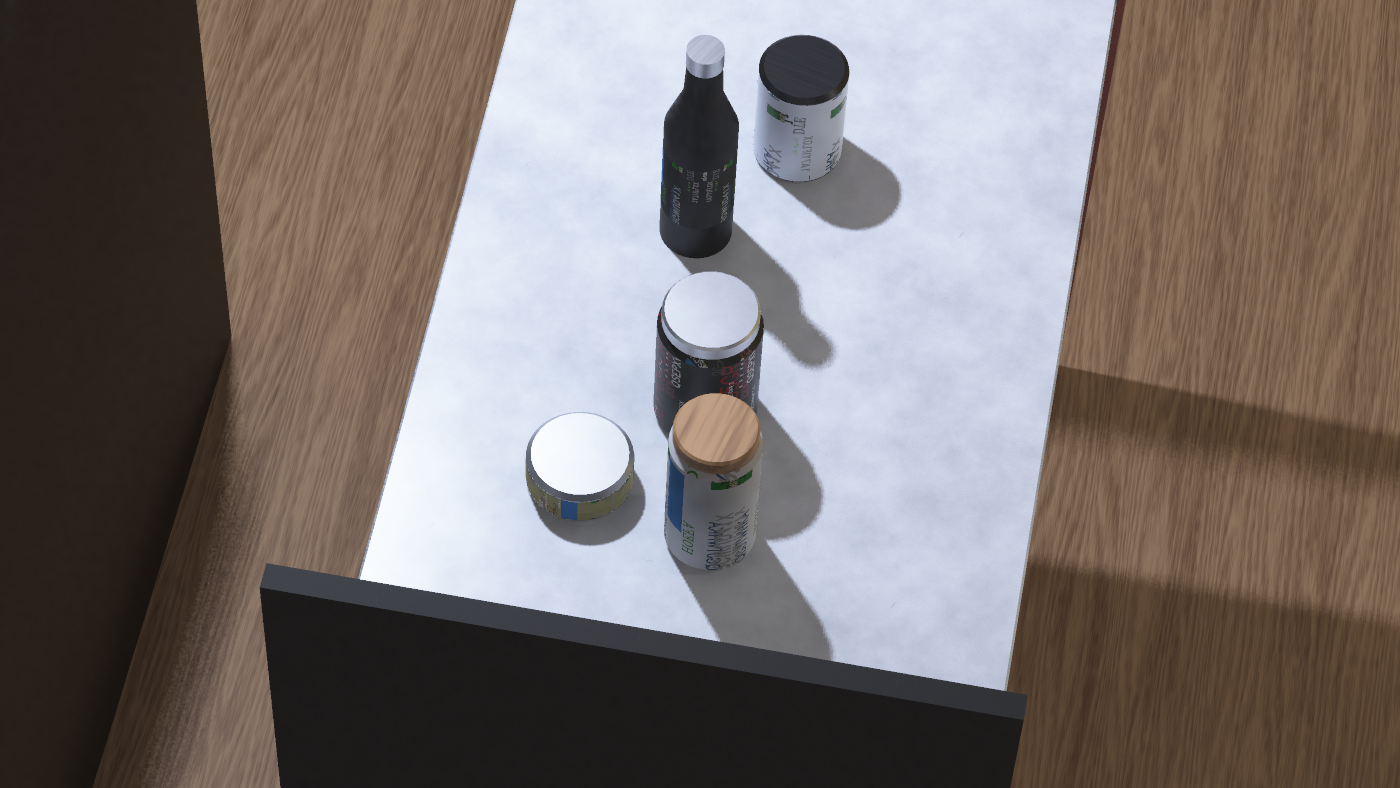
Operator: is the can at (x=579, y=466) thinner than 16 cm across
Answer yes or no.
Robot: Yes.
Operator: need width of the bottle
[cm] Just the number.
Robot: 6
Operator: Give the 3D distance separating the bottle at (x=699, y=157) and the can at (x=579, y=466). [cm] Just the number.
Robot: 27
